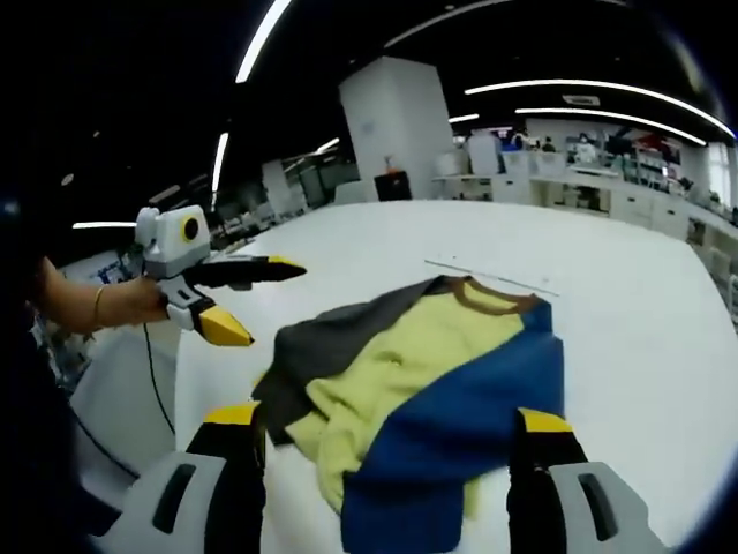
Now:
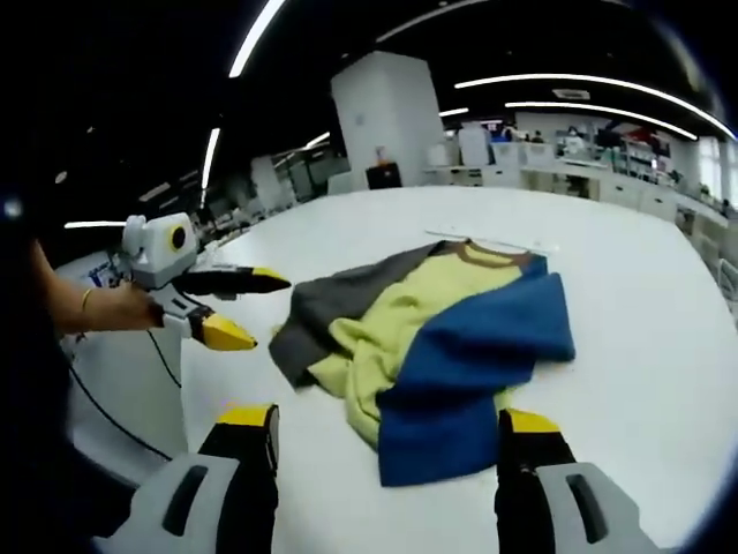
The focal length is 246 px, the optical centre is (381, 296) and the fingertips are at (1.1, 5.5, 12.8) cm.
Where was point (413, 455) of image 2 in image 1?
[376, 539]
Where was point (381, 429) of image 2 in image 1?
[343, 512]
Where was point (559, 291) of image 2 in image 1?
[560, 361]
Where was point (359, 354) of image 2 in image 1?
[333, 422]
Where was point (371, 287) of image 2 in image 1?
[358, 334]
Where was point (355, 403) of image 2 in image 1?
[324, 475]
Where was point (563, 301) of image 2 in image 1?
[561, 375]
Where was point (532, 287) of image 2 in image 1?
[532, 352]
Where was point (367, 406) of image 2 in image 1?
[333, 483]
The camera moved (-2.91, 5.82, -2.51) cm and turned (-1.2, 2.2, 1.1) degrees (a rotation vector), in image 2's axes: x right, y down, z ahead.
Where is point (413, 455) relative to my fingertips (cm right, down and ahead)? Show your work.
Match in image 1: (376, 539)
Lens distortion: too large to triangulate
Depth by eye ≈ 14.0 cm
Right of the camera ≈ 2.1 cm
Down from the camera ≈ 10.7 cm
From the fingertips = (right, down, depth) - fingertips = (2.1, 10.7, 14.0) - (1.1, 5.5, 12.8) = (1.0, 5.2, 1.2) cm
Between the fingers? no
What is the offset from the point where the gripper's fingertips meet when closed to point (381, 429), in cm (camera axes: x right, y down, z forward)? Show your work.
Match in image 1: (343, 512)
Lens distortion: too large to triangulate
Depth by eye ≈ 15.2 cm
Right of the camera ≈ -0.1 cm
Down from the camera ≈ 9.2 cm
From the fingertips = (right, down, depth) - fingertips = (-0.1, 9.2, 15.2) - (1.1, 5.5, 12.8) = (-1.2, 3.7, 2.4) cm
Between the fingers? no
